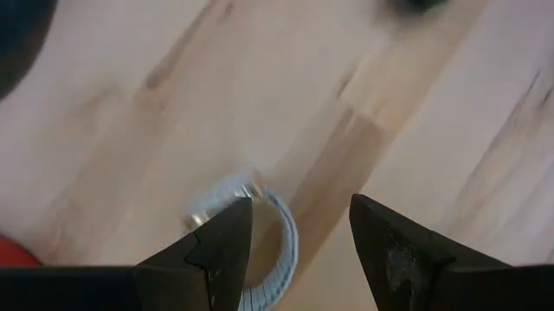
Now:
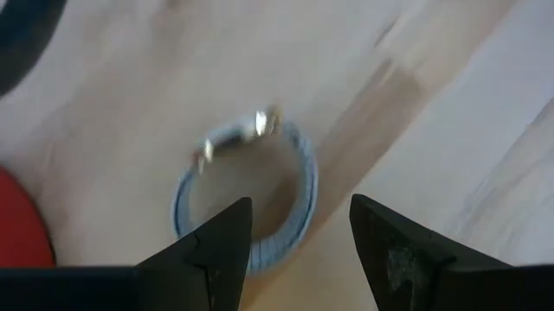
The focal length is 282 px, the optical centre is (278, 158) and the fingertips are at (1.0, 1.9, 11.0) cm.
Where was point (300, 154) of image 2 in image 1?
[279, 209]
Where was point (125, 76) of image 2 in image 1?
[118, 152]
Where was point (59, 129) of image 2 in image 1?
[66, 207]
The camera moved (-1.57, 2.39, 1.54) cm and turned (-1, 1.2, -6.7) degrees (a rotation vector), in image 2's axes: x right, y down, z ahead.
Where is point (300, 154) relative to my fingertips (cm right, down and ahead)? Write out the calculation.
Match in image 1: (279, 209)
Lens distortion: small
Without the rotation = (279, 209) rotated by (1, -1.2, 6.7) degrees = (267, 203)
Parallax in y = 203 - 154 = 49 px
Pixels from centre = 203 - 158 = 45 px
Depth = (focal length * move down - pixels from centre * move ahead) / parallax = (282 * 2.39 - 45 * 1.54) / 49 = (673.98 - 69.3) / 49 = 604.68 / 49 = 12.3 cm
Right of the camera = (x - centre x) * depth / focal length = (300 - 278) * 12.3 / 282 = 1.0 cm
Down from the camera = (y - centre y) * depth / focal length = (154 - 158) * 12.3 / 282 = -0.2 cm
Offset = (right, down, depth) - fingertips = (1.0, -0.2, 12.3) - (1.0, 1.9, 11.0) = (0.0, -2.1, 1.3) cm
If I closed now, would that point be between the fingertips? no
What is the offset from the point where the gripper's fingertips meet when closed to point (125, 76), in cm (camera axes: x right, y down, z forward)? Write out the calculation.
Match in image 1: (118, 152)
Lens distortion: small
Without the rotation = (118, 152) rotated by (1, -1.2, 6.7) degrees = (112, 128)
Parallax in y = 128 - 76 = 52 px
Pixels from centre = 128 - 158 = -30 px
Depth = (focal length * move down - pixels from centre * move ahead) / parallax = (282 * 2.39 - (-30) * 1.54) / 52 = (673.98 - (-46.2)) / 52 = 720.18 / 52 = 13.8 cm
Right of the camera = (x - centre x) * depth / focal length = (125 - 278) * 13.8 / 282 = -7.5 cm
Down from the camera = (y - centre y) * depth / focal length = (76 - 158) * 13.8 / 282 = -4.0 cm
Offset = (right, down, depth) - fingertips = (-7.5, -4.0, 13.8) - (1.0, 1.9, 11.0) = (-8.5, -5.9, 2.8) cm
If I closed now, would that point be between the fingertips? no
